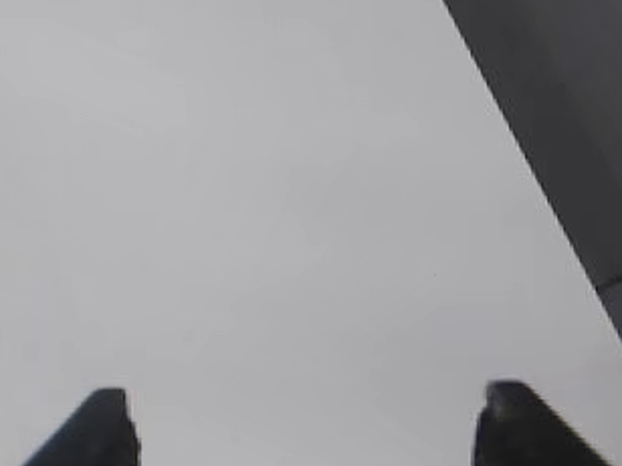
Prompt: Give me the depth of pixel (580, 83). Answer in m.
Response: Maybe 0.727 m.

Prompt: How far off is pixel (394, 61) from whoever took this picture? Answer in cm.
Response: I'd say 43.8 cm.

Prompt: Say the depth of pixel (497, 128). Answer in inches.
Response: Roughly 17.2 in from the viewpoint.

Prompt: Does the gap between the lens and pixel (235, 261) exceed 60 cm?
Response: no

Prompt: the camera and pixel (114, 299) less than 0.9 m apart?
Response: yes

